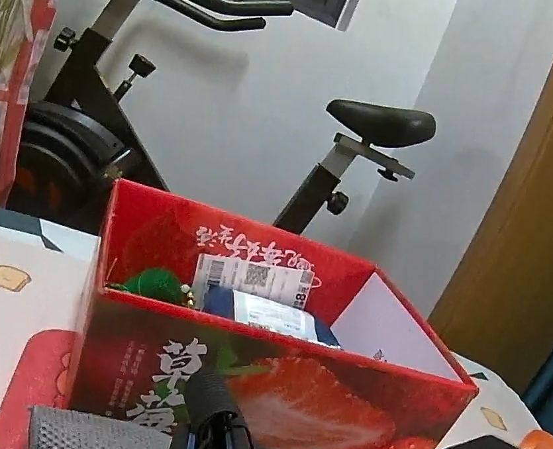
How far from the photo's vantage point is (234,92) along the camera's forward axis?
4.273ft

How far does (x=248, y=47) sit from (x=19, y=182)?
67.9cm

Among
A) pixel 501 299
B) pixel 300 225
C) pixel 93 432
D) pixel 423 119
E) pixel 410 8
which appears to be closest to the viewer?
pixel 93 432

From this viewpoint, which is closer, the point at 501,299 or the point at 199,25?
the point at 501,299

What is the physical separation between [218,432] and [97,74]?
98.1 cm

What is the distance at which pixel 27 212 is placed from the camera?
1.012m

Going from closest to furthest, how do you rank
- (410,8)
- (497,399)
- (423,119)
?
(497,399)
(423,119)
(410,8)

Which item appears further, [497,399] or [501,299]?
[501,299]

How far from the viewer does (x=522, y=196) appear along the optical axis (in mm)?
835

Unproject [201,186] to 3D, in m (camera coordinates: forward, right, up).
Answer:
(1.357, -0.205, 0.107)

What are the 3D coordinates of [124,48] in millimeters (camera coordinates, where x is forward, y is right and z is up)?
(1218, -382, 481)

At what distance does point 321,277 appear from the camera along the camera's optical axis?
1.811 ft

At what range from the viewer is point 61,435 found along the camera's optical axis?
241 millimetres

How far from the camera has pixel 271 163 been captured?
137.1 cm

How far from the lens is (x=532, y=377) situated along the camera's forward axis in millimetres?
991

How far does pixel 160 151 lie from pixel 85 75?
1.246 feet

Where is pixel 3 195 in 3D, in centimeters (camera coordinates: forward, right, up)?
(86.7, -52.6, 7.6)

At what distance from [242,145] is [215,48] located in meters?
0.278

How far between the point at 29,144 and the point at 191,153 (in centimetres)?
46.5

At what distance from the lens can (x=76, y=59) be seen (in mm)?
944

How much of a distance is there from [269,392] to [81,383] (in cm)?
12.3

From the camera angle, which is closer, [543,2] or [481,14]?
[543,2]

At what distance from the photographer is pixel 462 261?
3.056ft
